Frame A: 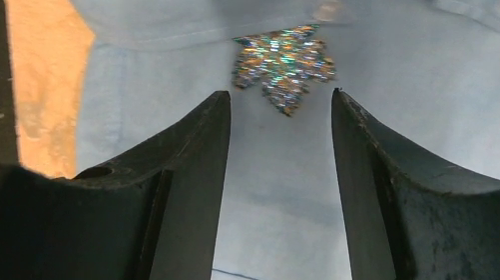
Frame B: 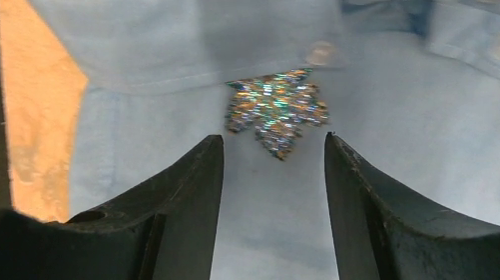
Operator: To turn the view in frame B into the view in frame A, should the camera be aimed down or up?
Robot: Down.
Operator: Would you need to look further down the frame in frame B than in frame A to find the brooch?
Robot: Yes.
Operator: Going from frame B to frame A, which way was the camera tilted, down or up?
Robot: Down.
